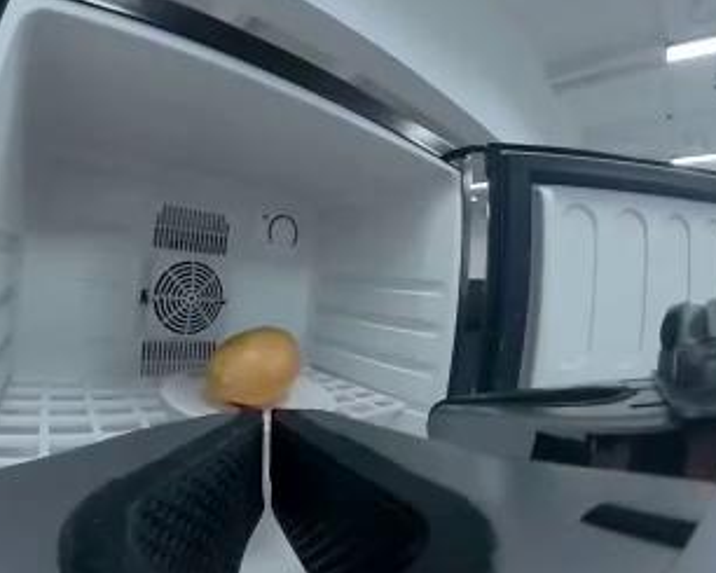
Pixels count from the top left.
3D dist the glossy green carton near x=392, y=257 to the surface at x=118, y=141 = not in this picture
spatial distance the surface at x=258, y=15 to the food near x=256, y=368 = 1.456 m
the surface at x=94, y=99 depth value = 0.160 m
